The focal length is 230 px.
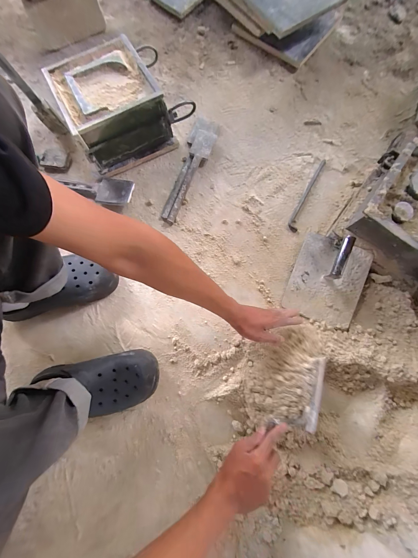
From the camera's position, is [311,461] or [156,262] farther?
[311,461]

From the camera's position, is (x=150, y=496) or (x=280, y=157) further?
(x=280, y=157)

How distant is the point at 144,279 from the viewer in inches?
12.92

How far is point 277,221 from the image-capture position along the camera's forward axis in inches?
24.86

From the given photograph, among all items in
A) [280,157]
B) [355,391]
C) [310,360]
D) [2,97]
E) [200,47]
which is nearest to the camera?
[2,97]

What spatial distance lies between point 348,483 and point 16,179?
27.86 inches

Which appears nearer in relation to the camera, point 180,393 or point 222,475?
point 222,475

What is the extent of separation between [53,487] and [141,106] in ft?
2.843

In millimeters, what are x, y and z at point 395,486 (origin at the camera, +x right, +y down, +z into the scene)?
(356, 396, 448)

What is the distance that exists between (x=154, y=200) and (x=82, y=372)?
1.456 ft

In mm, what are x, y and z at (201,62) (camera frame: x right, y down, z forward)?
(-22, -668, 725)

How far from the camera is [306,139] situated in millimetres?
687

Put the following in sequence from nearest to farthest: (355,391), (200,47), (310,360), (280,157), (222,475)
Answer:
(222,475)
(310,360)
(355,391)
(280,157)
(200,47)

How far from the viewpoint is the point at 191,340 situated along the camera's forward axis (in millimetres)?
565

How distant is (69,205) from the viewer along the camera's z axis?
0.771 feet

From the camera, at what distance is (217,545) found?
1.673ft

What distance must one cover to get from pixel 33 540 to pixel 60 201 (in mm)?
717

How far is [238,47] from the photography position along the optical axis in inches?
29.68

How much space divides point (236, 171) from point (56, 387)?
0.645 meters

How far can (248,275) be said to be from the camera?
601mm

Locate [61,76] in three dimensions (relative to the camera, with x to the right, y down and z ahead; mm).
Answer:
(-348, -479, 555)

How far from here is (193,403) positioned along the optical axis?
54.4 cm

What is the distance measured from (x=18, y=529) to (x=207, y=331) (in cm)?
58.5
